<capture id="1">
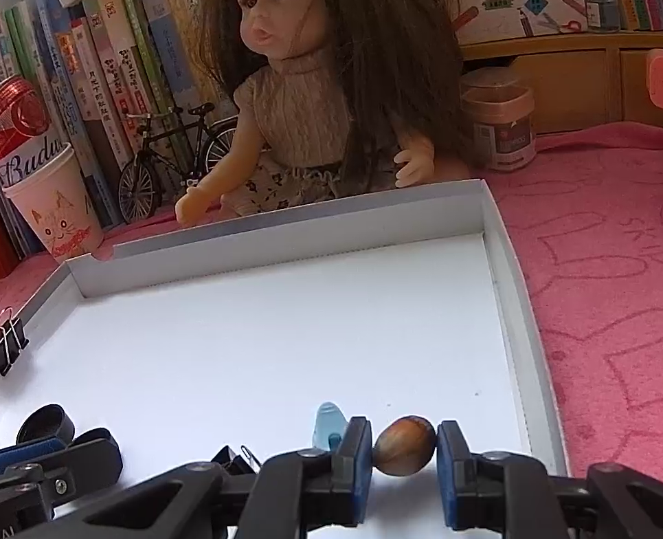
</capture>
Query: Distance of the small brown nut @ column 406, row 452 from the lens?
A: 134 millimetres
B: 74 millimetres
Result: A
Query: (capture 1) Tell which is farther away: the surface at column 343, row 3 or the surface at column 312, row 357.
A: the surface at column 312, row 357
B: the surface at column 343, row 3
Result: B
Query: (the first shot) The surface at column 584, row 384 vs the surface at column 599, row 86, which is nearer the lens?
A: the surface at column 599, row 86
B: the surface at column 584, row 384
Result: B
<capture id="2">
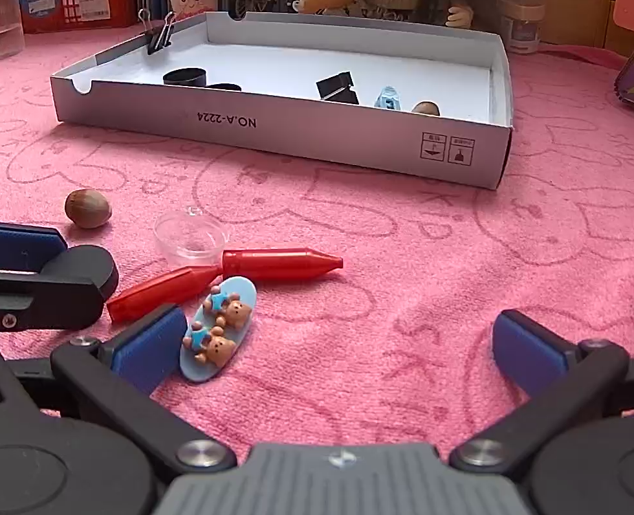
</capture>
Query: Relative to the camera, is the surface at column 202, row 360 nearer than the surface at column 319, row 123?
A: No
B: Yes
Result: B
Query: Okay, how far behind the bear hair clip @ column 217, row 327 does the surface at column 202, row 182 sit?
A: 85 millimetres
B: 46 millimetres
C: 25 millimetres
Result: A
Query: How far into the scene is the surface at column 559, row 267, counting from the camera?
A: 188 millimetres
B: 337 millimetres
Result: A
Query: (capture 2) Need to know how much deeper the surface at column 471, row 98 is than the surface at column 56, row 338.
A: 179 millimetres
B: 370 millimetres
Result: A
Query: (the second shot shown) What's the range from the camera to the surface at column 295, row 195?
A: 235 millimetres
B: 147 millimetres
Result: A
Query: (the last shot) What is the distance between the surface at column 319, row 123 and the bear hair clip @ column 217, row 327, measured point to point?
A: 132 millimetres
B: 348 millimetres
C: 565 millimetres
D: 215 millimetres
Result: A
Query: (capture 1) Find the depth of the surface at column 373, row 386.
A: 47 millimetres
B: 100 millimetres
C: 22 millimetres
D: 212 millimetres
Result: D
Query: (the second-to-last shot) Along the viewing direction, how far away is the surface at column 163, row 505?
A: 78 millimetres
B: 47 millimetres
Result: A
